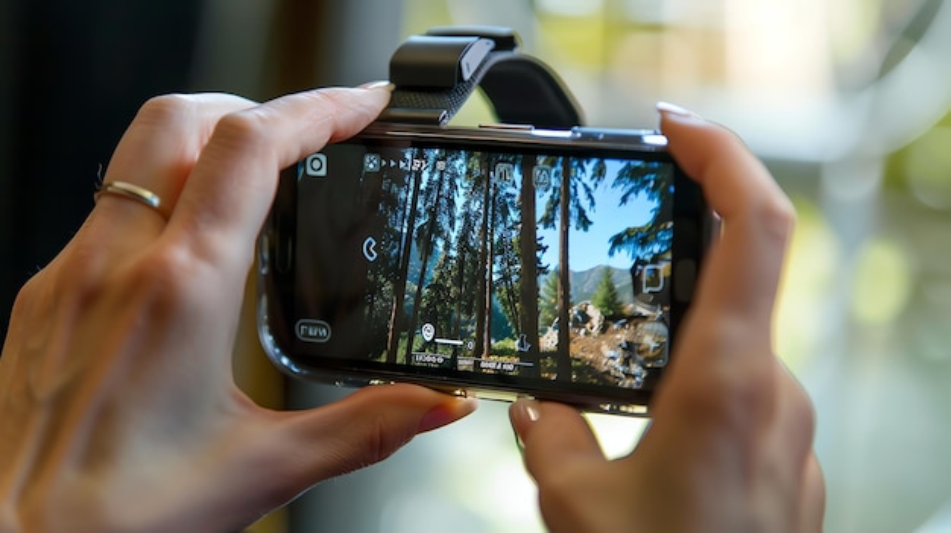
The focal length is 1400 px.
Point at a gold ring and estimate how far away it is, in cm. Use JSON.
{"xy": [131, 193], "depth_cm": 43.5}
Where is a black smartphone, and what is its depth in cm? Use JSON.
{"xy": [482, 260], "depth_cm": 45.6}
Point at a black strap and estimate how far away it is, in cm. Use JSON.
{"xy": [471, 67], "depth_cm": 47.9}
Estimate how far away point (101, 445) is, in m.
0.42
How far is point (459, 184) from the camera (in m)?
0.46
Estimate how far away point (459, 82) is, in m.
0.47
